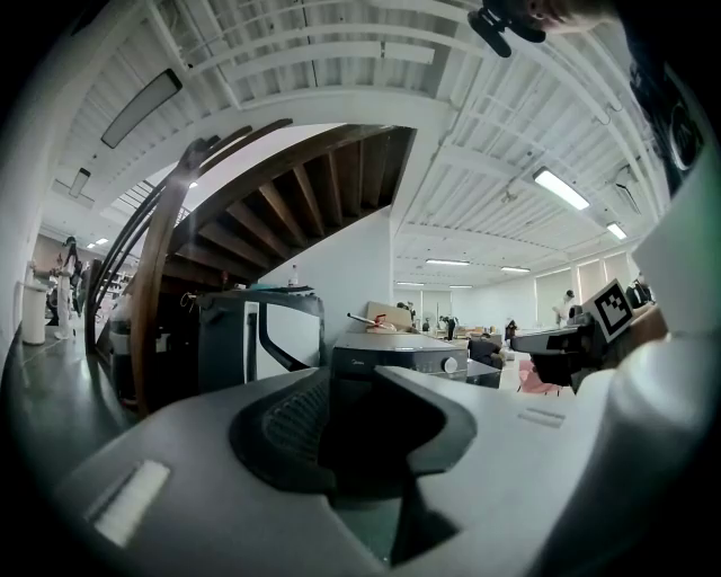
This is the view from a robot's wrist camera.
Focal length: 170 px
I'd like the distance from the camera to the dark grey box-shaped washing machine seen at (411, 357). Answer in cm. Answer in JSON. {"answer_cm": 64.3}
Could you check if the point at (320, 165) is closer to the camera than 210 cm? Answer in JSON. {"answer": true}
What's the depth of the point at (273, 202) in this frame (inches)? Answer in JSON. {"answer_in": 47.7}
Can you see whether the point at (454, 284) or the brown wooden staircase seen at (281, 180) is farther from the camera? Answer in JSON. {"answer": "point at (454, 284)"}
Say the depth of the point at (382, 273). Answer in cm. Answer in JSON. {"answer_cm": 231.2}
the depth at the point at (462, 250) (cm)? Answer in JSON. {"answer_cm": 394.4}
